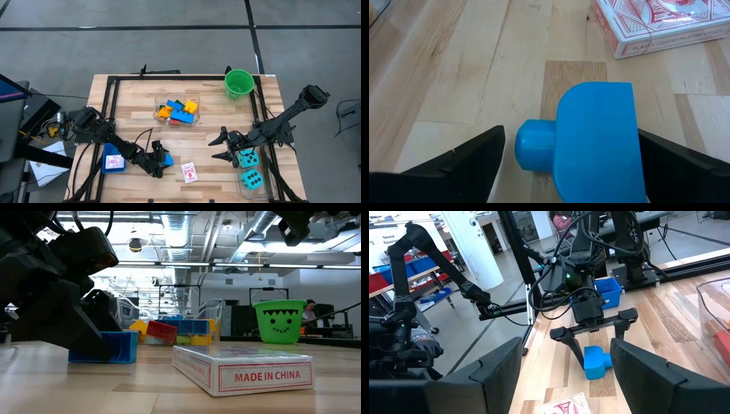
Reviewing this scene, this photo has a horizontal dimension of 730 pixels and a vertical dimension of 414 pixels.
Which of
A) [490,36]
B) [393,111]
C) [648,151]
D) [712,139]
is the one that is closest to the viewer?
[648,151]

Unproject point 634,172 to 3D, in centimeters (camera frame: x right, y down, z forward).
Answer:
(3.4, 2.9, 7.5)

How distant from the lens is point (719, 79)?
0.13 metres

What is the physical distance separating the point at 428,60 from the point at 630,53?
0.16m

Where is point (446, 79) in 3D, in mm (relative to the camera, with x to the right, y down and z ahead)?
(-81, -17, 144)

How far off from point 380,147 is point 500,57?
102 millimetres

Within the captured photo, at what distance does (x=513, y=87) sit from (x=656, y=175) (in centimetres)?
10.2

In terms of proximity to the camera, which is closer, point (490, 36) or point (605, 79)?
point (605, 79)

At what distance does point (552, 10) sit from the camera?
17.5 cm

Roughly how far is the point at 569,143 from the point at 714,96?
114 mm

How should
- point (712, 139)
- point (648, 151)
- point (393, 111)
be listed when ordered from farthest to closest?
1. point (393, 111)
2. point (712, 139)
3. point (648, 151)

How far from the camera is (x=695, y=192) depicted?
61 millimetres

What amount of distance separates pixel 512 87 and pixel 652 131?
3.90 inches

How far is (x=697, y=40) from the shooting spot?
14.1cm

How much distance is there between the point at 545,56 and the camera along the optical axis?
0.15m

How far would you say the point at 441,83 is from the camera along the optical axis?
142 mm

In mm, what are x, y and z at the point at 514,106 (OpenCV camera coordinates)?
(-24, 4, 129)

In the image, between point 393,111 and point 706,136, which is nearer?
point 706,136

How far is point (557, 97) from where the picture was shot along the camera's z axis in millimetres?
131

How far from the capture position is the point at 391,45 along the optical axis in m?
0.17

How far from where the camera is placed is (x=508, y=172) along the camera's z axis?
0.358 feet

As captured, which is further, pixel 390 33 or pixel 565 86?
pixel 390 33

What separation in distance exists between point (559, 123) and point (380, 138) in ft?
0.41
